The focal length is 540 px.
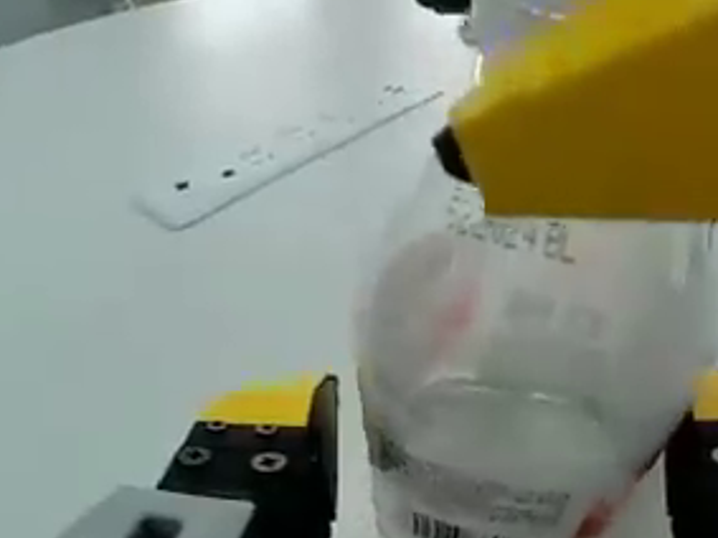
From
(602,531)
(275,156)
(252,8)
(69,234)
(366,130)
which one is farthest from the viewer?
(252,8)

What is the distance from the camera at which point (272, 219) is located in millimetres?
307

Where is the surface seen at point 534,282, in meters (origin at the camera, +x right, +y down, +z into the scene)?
(0.022, 0.002, 0.064)

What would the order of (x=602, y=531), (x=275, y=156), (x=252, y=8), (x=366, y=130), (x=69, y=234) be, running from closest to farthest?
(x=602, y=531)
(x=69, y=234)
(x=275, y=156)
(x=366, y=130)
(x=252, y=8)

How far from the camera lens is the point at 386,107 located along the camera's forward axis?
436 millimetres

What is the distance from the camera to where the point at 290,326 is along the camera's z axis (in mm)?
241

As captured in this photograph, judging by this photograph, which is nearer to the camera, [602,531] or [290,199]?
[602,531]

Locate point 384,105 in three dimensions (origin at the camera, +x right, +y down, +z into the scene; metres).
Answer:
(0.020, -0.138, 0.440)

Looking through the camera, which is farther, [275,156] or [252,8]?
[252,8]

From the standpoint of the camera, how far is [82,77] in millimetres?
503

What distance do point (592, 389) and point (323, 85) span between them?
0.459 metres

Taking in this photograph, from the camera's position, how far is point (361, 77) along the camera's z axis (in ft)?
1.633

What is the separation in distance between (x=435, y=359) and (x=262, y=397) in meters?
0.050

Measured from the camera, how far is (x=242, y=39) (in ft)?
1.981

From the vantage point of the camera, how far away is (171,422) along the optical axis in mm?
199

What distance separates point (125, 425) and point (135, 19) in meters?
0.713

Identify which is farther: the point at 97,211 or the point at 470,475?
the point at 97,211

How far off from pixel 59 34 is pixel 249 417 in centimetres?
78.7

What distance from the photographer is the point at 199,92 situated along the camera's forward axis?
0.463m

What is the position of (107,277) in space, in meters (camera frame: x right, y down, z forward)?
(-0.134, 0.012, 0.263)

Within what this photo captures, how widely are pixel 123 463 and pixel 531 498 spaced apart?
16.3 cm

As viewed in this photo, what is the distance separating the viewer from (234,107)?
1.427ft

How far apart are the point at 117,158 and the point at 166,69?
20.2cm
